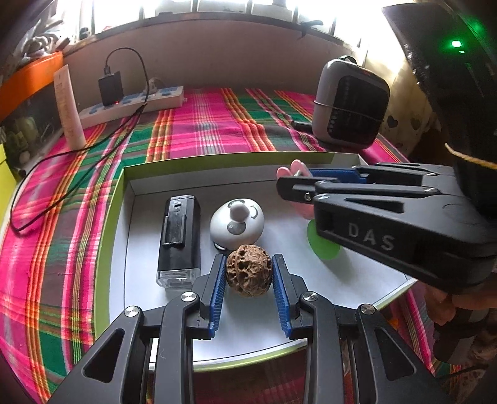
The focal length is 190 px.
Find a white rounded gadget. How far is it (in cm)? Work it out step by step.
Pixel: (237, 223)
Endpoints: (210, 233), (263, 214)
Size in pixels = √((263 - 210)² + (233 - 214)²) = 56 px
Actual size ≈ 4.0 cm
Depth = focal length × actual size / size in pixels = 190 × 4.0 / 56 = 13.6 cm
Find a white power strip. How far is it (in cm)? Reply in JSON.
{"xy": [166, 98], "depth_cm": 28.2}
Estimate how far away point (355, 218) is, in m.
0.061
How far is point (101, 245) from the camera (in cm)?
8.9
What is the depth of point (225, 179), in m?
0.172
